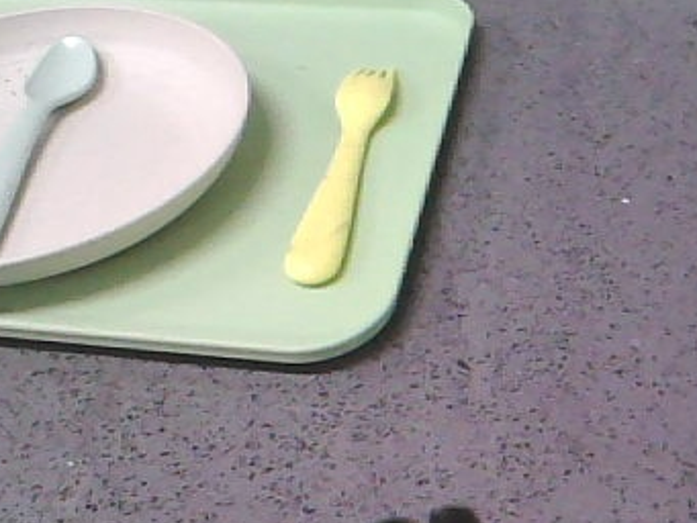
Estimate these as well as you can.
Tell me: point 628,303 or point 295,19, which is nearer the camera?
point 628,303
How far do you reckon point 295,19 is from point 272,240, in millimeters?
182 mm
What's the depth of point 21,368 in this frame, in millimeters?
378 mm
